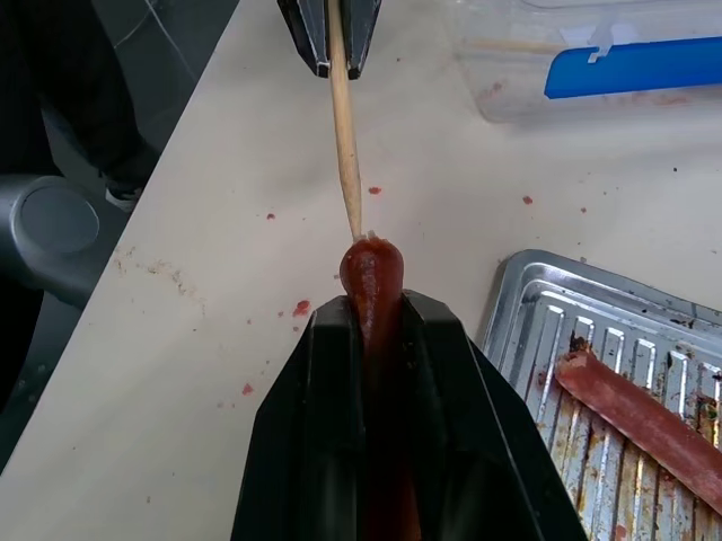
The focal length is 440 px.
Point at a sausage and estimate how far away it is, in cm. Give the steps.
Pixel: (607, 393)
Opposite edges: (635, 443), (664, 407)
Span in the image = √((664 - 635)² + (443 - 407)²) = 46 px
Real span ≈ 1.7 cm
Distance from the camera = focal length × real span / span in the image = 440 × 1.7 / 46 = 16.3 cm
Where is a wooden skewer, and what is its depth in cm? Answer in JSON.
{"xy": [350, 174], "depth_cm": 11.5}
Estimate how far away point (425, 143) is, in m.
0.235
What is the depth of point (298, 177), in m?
0.227
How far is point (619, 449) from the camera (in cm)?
16.3
